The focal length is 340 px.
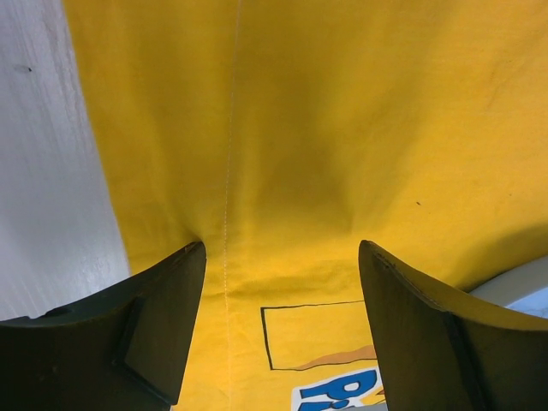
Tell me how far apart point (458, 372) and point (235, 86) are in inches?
3.65

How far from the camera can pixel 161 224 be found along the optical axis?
133mm

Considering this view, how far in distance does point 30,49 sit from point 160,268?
7.1 cm

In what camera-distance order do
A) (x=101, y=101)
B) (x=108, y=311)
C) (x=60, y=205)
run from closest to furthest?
(x=108, y=311), (x=101, y=101), (x=60, y=205)

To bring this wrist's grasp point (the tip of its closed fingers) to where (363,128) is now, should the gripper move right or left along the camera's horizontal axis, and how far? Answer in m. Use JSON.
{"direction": "right", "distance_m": 0.030}

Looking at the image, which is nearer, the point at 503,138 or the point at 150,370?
the point at 150,370

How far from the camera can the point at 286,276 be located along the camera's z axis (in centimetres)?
16.7

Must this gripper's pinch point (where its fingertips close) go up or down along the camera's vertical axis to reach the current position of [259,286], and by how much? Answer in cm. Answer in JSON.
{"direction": "down", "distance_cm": 2.1}

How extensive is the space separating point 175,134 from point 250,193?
36 mm

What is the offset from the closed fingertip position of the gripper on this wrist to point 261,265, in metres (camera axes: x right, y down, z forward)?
(-0.009, 0.009, 0.009)

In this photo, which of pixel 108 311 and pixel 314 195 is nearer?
pixel 108 311

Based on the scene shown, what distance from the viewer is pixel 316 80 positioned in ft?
0.35

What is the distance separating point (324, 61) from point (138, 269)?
0.11m

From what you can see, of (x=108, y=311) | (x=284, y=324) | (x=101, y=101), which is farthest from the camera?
(x=284, y=324)

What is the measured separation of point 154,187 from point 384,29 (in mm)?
92

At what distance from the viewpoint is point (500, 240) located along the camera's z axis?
0.18m

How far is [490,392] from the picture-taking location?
59 mm

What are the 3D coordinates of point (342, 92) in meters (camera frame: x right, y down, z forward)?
(0.021, -0.037, 0.110)

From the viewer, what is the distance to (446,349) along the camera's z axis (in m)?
0.07

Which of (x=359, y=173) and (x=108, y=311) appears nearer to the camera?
(x=108, y=311)

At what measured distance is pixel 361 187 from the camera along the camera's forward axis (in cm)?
13.8

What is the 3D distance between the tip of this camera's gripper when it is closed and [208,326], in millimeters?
71

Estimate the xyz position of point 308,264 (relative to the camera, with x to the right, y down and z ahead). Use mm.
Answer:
(15, 28, 164)

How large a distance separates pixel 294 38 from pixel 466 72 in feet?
0.20

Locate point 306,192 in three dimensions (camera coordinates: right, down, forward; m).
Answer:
(0.011, -0.006, 0.134)

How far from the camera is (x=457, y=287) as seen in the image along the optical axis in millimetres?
201

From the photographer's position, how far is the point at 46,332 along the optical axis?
5.1 centimetres
